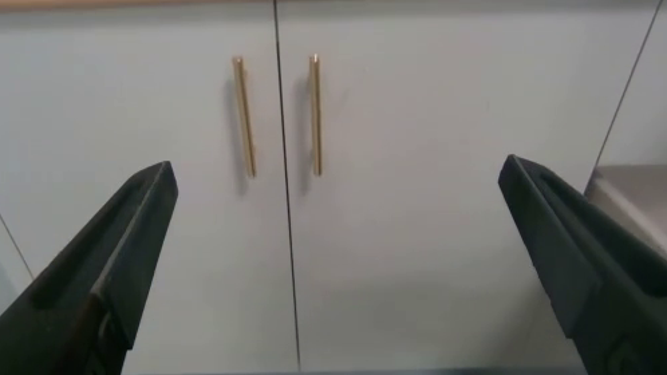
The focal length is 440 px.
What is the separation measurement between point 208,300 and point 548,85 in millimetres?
530

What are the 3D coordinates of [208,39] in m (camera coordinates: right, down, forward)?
(-0.125, -0.148, 0.432)

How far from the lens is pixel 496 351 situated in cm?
76.0

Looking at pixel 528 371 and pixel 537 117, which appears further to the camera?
pixel 528 371

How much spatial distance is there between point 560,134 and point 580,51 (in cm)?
9.7

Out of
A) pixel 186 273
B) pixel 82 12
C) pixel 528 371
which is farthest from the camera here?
pixel 528 371

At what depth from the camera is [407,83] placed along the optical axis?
18.66 inches

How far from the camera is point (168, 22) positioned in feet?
1.379

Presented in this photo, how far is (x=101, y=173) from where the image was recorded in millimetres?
512

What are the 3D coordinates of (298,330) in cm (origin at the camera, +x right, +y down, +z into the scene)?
(-5.7, 22.9, 70.1)

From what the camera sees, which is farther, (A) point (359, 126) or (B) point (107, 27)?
(A) point (359, 126)

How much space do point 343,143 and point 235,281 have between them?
10.62 inches

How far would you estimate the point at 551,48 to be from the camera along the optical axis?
18.25 inches

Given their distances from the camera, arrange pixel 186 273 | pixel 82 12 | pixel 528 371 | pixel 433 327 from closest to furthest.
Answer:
pixel 82 12
pixel 186 273
pixel 433 327
pixel 528 371

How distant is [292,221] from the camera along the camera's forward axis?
1.874ft

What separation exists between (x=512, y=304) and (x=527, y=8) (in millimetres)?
447

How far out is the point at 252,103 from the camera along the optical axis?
474 mm

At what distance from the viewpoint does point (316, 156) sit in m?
0.483

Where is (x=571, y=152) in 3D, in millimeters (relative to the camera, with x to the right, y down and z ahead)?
(284, -42, 538)

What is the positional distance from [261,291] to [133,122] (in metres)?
0.304

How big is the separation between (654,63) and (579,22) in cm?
10.6

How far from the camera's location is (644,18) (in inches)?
17.82

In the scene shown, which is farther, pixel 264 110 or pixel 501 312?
pixel 501 312
